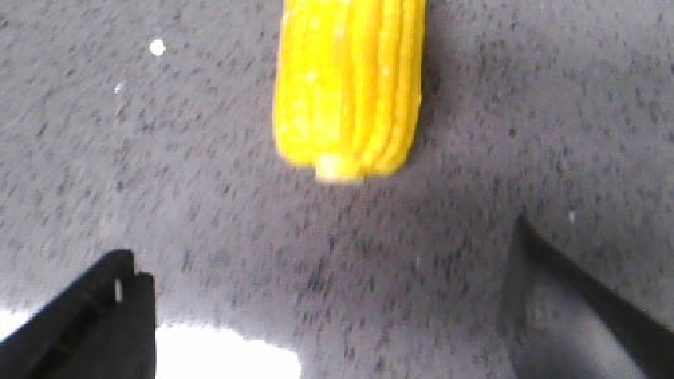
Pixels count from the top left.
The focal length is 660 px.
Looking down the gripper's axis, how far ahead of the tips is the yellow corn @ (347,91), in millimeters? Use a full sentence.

Looking down the gripper's axis, the fingertips are behind the yellow corn @ (347,91) by 106mm.

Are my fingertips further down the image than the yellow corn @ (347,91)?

Yes.

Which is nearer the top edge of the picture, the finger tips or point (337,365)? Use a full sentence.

The finger tips are nearer the top of the picture than point (337,365).

